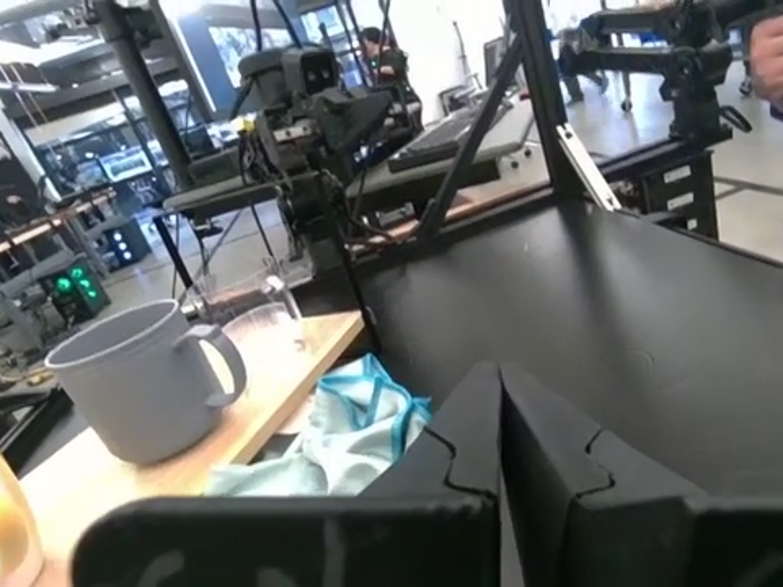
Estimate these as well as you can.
The estimated width of the cup at pixel (131, 367) is 10.6 cm.
The light blue cloth at pixel (367, 421) lies at roughly 36.4 cm from the camera.
The estimated depth of the cup at pixel (131, 367) from the camera is 33.3 cm.
